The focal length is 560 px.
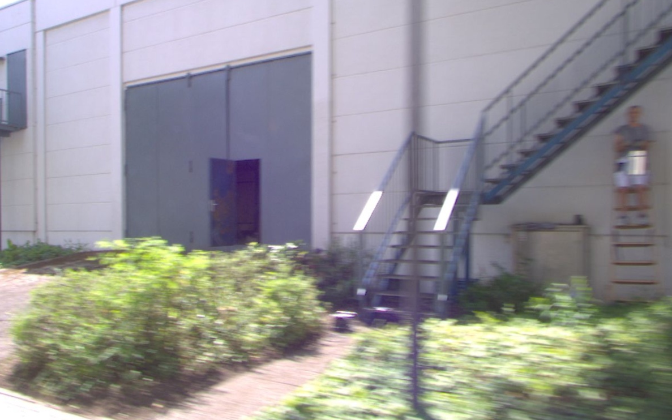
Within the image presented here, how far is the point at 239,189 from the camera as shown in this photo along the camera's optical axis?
15153 millimetres

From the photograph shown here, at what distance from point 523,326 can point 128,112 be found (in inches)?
461

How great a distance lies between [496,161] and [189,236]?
740 centimetres

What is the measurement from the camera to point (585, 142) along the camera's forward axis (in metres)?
9.17

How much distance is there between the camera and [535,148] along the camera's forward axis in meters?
9.44

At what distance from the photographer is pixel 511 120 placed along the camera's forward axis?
9658 mm

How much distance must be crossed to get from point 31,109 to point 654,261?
16.2m

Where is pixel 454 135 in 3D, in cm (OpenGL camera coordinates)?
(210, 127, -1013)

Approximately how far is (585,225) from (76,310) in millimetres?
7540

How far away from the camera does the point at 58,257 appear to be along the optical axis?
1285cm

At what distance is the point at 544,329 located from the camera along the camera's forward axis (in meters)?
6.12

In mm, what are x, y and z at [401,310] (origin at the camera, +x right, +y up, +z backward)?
(973, -1451, -8387)

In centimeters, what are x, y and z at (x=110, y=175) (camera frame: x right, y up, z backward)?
(-610, 91, -1471)

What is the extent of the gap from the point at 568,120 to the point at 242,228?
880cm

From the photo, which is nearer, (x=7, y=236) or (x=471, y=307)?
(x=471, y=307)

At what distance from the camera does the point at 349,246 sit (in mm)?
11172

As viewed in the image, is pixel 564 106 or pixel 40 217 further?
pixel 40 217

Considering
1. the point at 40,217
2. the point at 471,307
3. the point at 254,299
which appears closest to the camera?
the point at 254,299

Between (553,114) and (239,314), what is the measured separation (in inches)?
203

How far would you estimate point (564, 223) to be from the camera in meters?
9.29

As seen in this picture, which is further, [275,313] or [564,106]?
[564,106]

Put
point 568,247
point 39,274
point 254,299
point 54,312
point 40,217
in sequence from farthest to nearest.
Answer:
point 40,217 → point 39,274 → point 568,247 → point 254,299 → point 54,312

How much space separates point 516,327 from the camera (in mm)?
6143
